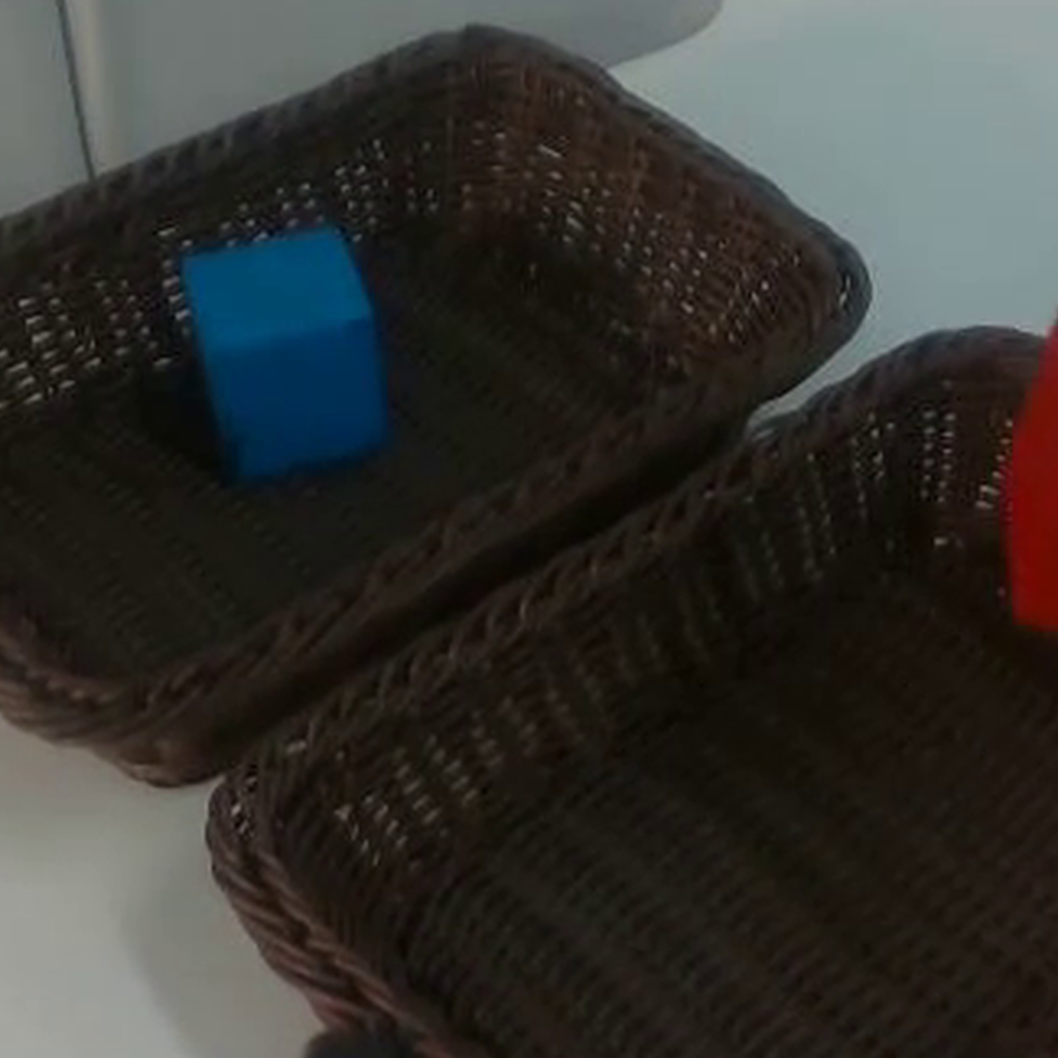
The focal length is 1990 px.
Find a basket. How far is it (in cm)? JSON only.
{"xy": [779, 890], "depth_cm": 51.7}
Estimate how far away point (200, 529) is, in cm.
59.1
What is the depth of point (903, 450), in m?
0.578
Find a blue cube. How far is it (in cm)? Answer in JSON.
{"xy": [281, 310], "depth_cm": 57.5}
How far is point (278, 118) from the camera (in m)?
0.638
